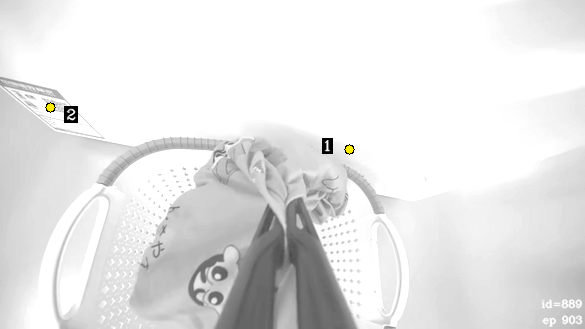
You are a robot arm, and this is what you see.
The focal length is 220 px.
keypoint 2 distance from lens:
0.224 meters.
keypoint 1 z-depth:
0.266 meters.
